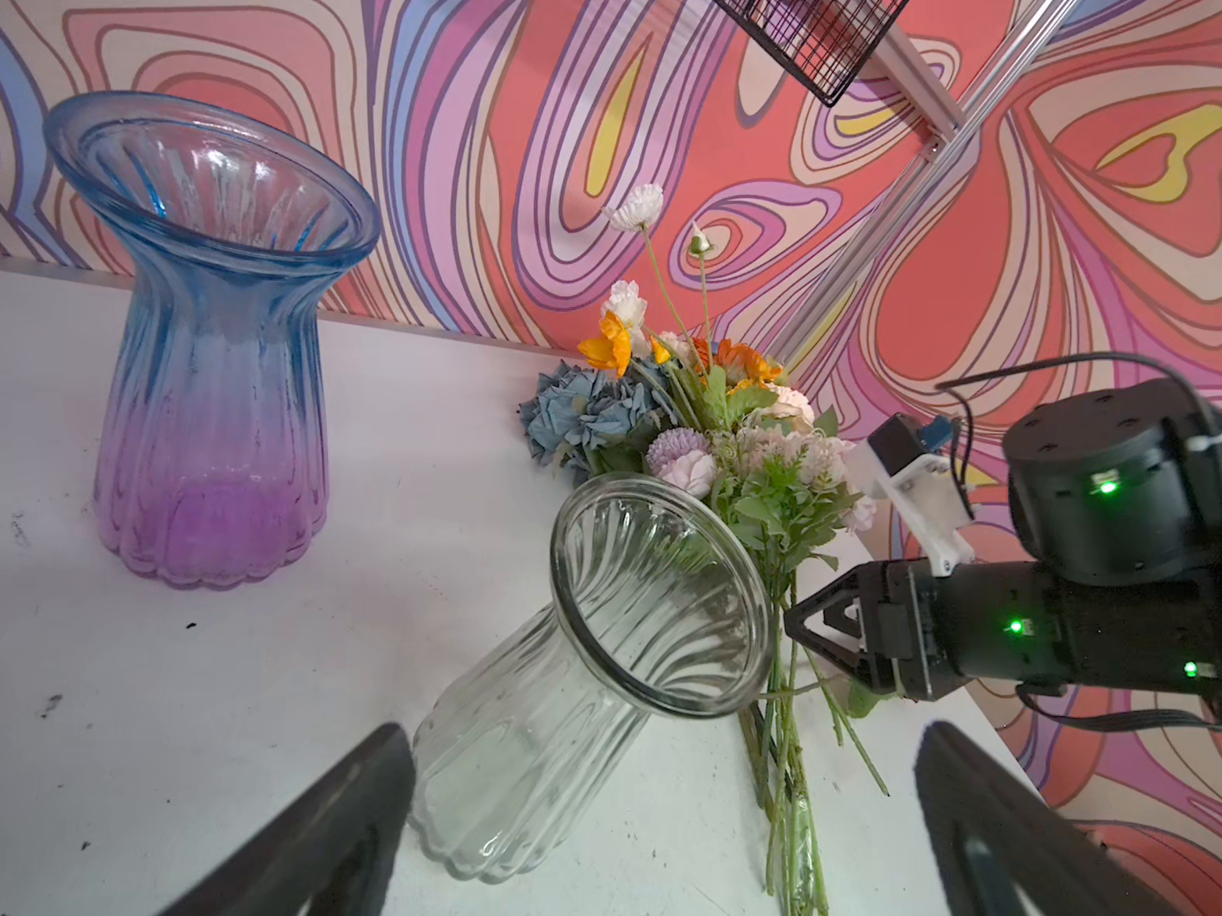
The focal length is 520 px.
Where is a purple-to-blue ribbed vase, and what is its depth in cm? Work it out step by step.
Position in the image: (241, 219)
Opposite edges: (202, 104), (266, 575)
Size in the image = sqrt((266 - 202)^2 + (575 - 104)^2) = 475 px
True size ≈ 22.9 cm
Distance = focal length * true size / size in the image = 520 * 22.9 / 475 = 25.1 cm
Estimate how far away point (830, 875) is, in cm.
40.0
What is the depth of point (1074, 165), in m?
0.63
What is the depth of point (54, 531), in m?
0.28
